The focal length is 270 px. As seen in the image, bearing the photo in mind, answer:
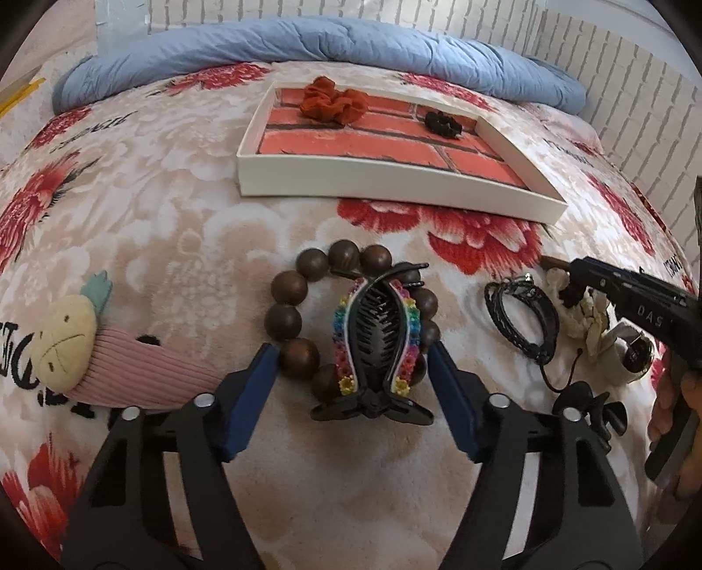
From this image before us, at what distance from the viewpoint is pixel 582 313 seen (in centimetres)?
15.7

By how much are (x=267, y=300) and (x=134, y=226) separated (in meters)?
0.131

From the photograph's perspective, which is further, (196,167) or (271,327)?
(196,167)

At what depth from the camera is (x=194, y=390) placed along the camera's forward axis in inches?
4.05

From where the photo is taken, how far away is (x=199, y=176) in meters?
0.195

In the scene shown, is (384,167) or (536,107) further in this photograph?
(536,107)

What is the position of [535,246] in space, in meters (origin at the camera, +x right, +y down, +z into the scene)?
(0.181, -0.032, 0.220)

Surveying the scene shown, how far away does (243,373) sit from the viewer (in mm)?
88

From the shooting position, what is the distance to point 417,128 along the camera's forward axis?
32.3cm

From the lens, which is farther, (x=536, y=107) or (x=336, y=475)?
(x=536, y=107)

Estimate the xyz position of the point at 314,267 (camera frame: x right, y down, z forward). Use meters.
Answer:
(-0.020, -0.007, 0.149)

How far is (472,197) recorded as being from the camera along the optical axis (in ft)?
0.692

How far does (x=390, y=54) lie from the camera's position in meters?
0.566

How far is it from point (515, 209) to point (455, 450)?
0.222 metres

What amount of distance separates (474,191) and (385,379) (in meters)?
0.181

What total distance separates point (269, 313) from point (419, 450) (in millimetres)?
100

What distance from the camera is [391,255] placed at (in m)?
0.165

